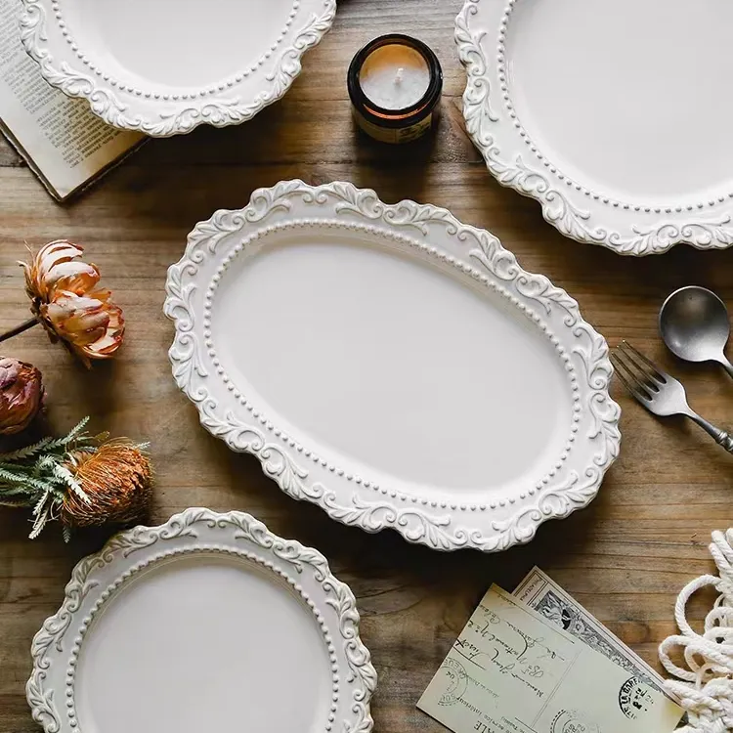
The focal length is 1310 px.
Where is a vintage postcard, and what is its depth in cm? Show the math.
Position in the image: (582, 624)
Endpoints: (523, 581), (662, 686)
Span in pixels = √((662 − 523)² + (686 − 581)²) = 174 px
True span ≈ 10.9 cm
Distance = focal length × true span / span in pixels = 1310 × 10.9 / 174 = 82.1 cm
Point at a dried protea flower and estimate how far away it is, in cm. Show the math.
Position in the image: (72, 302)
Endpoints: (40, 249), (108, 358)
Span in pixels = √((108 − 40)² + (358 − 249)²) = 128 px
True span ≈ 7.6 cm
Distance = focal length × true span / span in pixels = 1310 × 7.6 / 128 = 77.8 cm
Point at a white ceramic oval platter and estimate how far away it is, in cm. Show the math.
Position in the image: (392, 365)
Endpoints: (181, 259), (603, 474)
Span in pixels = √((603 − 181)² + (474 − 259)²) = 474 px
True span ≈ 29.4 cm
Distance = focal length × true span / span in pixels = 1310 × 29.4 / 474 = 81.3 cm
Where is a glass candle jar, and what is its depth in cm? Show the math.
Position in the image: (395, 88)
Endpoints: (395, 33), (396, 143)
Span in pixels = √((396 − 395)² + (143 − 33)²) = 110 px
True span ≈ 6.8 cm
Distance = focal length × true span / span in pixels = 1310 × 6.8 / 110 = 81.0 cm
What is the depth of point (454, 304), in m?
0.82
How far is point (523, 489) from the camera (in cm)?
79.9
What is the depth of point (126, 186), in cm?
85.4
